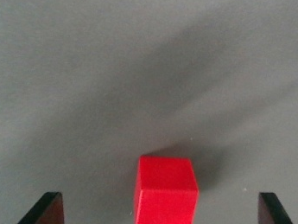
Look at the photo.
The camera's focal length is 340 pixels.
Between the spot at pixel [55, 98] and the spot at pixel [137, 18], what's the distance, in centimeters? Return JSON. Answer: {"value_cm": 6.9}
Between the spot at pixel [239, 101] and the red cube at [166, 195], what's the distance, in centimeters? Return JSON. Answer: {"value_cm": 7.6}
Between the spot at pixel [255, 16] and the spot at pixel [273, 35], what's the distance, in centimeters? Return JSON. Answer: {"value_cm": 1.7}
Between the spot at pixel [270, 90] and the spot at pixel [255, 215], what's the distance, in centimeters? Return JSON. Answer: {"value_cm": 10.2}
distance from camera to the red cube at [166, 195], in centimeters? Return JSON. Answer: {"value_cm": 19.9}
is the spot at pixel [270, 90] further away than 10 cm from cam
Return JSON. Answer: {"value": true}
